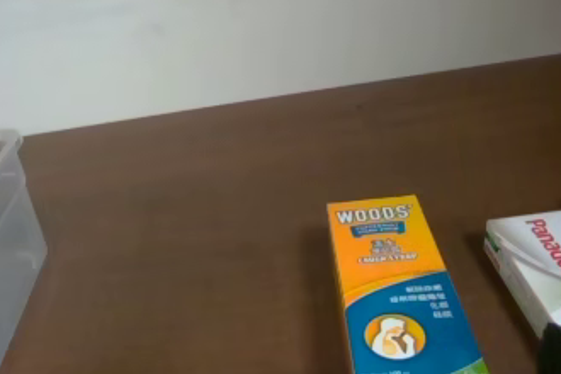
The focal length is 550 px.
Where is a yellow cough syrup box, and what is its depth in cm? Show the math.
Position in the image: (415, 359)
Edge pixels: (347, 328), (463, 312)
Size in the image = sqrt((463 - 347)**2 + (328 - 312)**2) = 117 px
Physical size ~ 5.5 cm
Distance from the camera = focal length * physical size / size in the image = 550 * 5.5 / 117 = 25.9 cm
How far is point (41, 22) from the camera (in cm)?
58.8
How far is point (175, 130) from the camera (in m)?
0.59
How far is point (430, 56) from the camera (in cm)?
60.3
